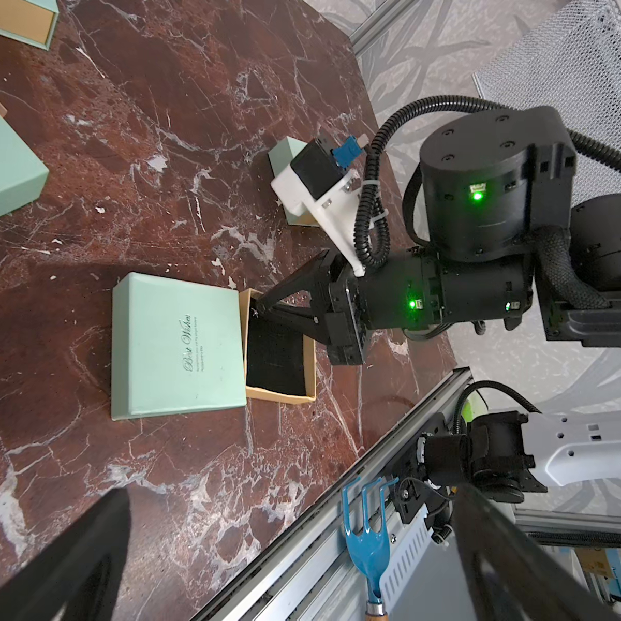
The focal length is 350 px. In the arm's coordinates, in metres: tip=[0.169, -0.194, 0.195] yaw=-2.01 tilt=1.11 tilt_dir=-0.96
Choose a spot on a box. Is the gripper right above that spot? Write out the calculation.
Box: pixel (177, 360)
Where the gripper would land: (76, 490)
Error right in the picture ≈ 0.037 m
Error up in the picture ≈ 0.077 m
Picture right, in the arm's axes = (cos(yaw), sin(yaw)) = (cos(-2.01), sin(-2.01)) = (-0.425, -0.905)
Picture up, in the arm's axes = (-sin(yaw), cos(yaw)) = (0.905, -0.425)
Move = error right * picture right + error up * picture up = 0.037 * (-0.425, -0.905) + 0.077 * (0.905, -0.425) = (0.054, -0.066) m
New position = tip + move = (0.169, -0.194) + (0.054, -0.066) = (0.223, -0.260) m
Length of the move = sqrt(0.054^2 + (-0.066)^2) = 0.085 m
Lined up (within 0.02 m)? 0.085 >= 0.02, so no
